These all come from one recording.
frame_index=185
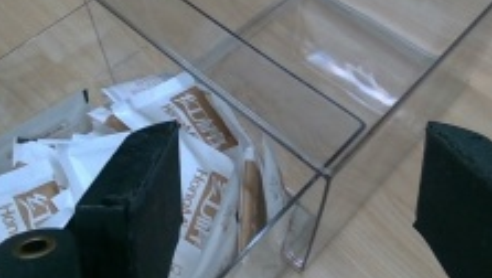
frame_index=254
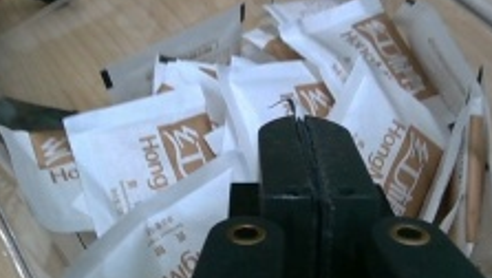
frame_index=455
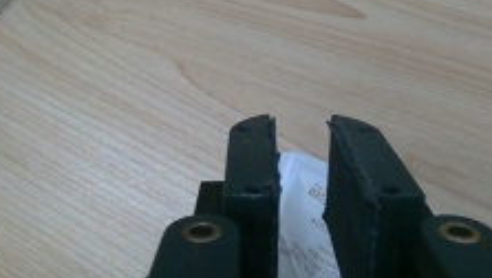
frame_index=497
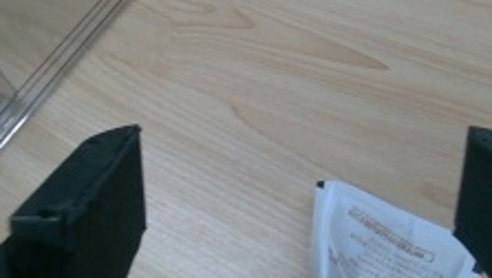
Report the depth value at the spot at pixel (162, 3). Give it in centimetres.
Approx. 26.7 cm.
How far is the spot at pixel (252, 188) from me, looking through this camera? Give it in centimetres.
Approx. 20.2 cm.
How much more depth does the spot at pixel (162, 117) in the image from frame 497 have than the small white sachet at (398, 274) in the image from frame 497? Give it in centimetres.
Approx. 5.5 cm.
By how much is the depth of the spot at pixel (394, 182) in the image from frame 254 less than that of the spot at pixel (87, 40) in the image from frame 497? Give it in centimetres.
8.9 cm.
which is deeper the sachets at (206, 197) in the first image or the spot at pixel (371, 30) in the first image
The spot at pixel (371, 30) in the first image.
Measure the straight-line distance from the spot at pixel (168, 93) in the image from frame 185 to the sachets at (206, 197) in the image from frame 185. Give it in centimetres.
Approx. 6.7 cm.
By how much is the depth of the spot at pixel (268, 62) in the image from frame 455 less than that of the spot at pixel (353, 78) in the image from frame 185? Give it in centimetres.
15.6 cm.
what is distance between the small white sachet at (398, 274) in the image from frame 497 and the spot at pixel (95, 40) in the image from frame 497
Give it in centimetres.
Approx. 18.9 cm.
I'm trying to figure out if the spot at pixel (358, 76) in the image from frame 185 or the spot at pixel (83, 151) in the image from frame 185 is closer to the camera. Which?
The spot at pixel (83, 151) in the image from frame 185.
